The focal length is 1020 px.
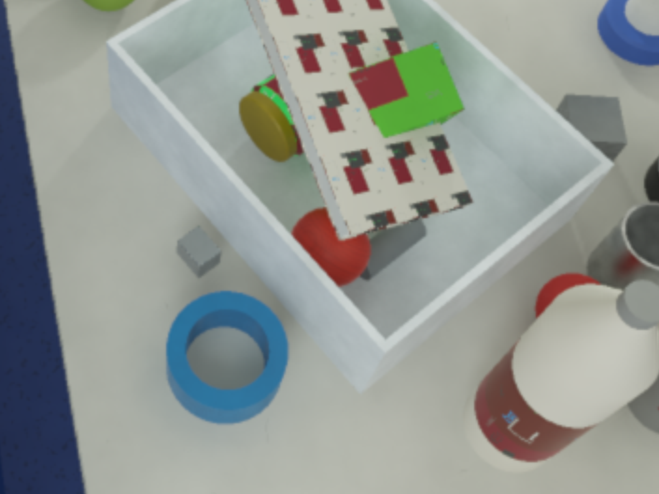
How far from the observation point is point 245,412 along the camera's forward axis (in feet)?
3.065

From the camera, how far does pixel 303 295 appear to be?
37.56 inches

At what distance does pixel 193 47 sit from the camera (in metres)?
1.089

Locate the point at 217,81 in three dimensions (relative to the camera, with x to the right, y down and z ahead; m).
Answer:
(-0.123, -0.182, 1.108)

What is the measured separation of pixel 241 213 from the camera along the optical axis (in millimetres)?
955

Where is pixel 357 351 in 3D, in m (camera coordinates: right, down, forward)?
(0.024, 0.092, 0.929)

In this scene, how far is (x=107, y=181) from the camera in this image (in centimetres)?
104.0

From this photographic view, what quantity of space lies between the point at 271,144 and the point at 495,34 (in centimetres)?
32.7

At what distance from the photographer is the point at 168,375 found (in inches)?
37.11

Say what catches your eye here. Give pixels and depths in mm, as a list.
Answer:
- mug (656,245): 1067 mm

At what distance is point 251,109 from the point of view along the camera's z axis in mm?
1028

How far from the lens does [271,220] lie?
916 mm
